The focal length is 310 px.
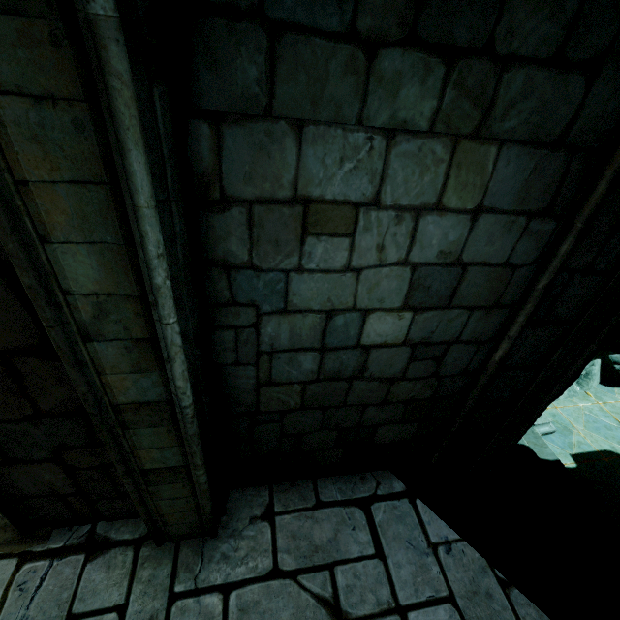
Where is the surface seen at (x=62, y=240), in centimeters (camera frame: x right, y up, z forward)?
(-88, 25, 111)

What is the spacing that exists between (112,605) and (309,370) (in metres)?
2.33

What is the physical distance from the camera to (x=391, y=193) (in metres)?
1.59

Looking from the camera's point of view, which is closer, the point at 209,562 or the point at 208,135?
the point at 208,135

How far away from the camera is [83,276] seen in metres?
1.20

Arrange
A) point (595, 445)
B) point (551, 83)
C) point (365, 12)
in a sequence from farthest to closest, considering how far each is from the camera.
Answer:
point (595, 445) > point (551, 83) > point (365, 12)

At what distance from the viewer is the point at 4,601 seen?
90.6 inches

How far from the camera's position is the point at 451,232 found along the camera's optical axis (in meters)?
1.78

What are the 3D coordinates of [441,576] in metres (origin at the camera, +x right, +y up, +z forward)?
(1.13, -2.29, 2.66)

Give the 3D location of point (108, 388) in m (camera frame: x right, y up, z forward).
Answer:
(-1.01, -0.39, 1.55)

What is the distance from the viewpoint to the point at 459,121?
1.46 meters

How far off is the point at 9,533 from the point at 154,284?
120 inches

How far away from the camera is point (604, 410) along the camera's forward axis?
25.2 ft

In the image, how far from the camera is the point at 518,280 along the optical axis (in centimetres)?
209

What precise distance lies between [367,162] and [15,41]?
1.25 meters

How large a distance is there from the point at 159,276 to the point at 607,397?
36.2ft

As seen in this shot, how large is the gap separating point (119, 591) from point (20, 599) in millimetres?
690

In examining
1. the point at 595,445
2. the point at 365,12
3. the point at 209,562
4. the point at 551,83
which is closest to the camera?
the point at 365,12

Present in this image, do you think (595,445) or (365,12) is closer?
(365,12)

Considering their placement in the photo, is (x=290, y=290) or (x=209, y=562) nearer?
(x=290, y=290)

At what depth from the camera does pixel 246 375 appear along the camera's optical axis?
7.14 feet

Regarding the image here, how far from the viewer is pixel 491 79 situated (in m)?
1.37

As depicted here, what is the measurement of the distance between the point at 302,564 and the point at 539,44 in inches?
146
